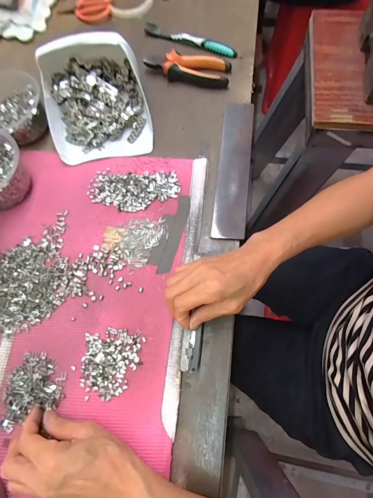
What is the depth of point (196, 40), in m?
0.50
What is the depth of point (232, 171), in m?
0.43
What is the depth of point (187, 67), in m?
0.47
